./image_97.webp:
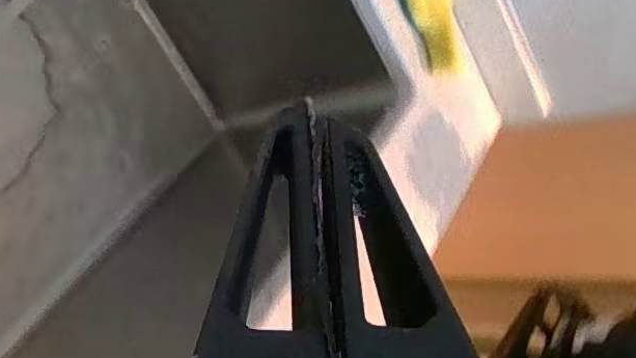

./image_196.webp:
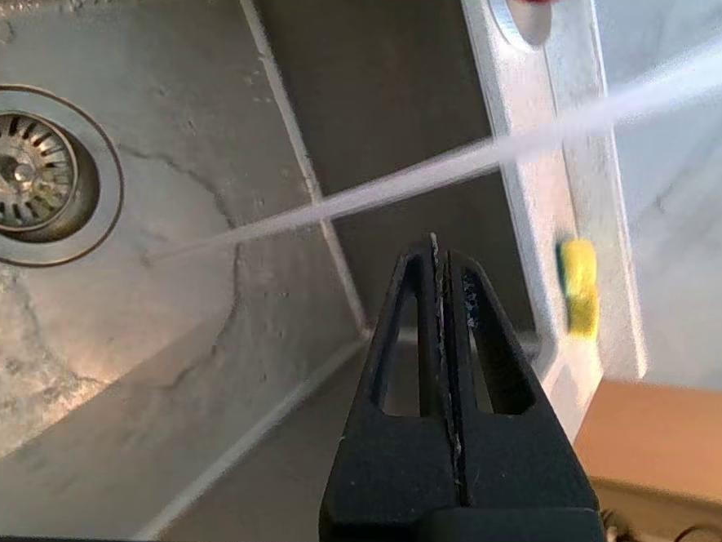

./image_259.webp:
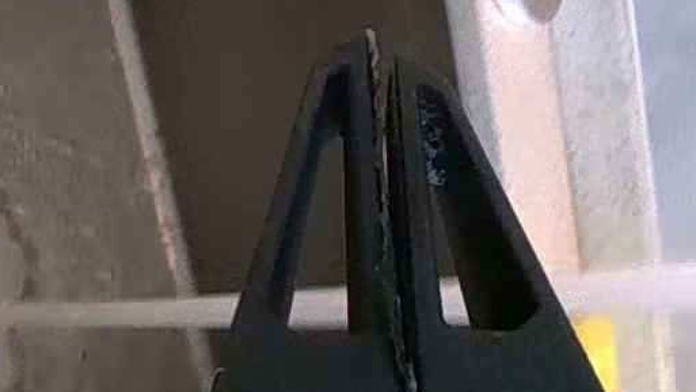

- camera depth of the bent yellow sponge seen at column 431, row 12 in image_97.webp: 56 centimeters
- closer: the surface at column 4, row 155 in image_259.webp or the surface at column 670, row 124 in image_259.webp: the surface at column 4, row 155 in image_259.webp
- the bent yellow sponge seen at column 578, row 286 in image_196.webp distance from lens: 49 centimeters
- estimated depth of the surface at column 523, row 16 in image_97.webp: 61 centimeters
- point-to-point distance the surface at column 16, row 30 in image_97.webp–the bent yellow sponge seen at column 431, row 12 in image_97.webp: 34 centimeters
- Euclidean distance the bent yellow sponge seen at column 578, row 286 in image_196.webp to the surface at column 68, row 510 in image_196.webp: 45 centimeters
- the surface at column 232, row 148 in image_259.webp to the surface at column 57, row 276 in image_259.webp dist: 12 centimeters
